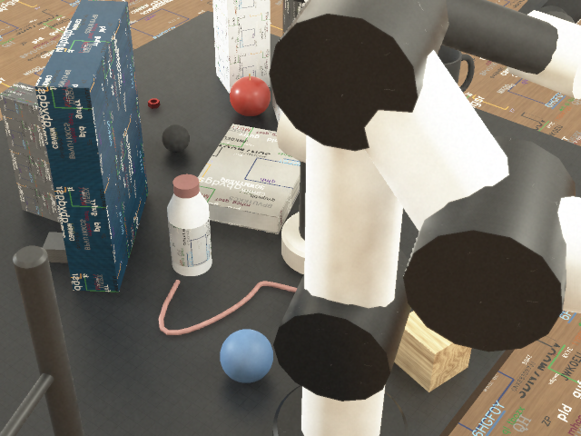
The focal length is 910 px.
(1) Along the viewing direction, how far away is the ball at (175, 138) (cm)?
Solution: Estimated at 129 cm.
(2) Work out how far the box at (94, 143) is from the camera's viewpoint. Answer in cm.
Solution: It's 96 cm away.
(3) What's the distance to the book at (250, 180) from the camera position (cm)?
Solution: 122 cm from the camera.
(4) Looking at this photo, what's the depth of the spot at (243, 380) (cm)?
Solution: The depth is 96 cm.
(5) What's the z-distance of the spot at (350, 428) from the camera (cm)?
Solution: It's roughly 84 cm from the lens.
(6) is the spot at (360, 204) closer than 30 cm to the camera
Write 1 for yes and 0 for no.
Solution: 0
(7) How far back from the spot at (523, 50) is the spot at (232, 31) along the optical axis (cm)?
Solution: Depth difference is 36 cm.
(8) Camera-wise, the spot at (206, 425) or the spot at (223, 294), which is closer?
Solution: That's the spot at (206, 425).
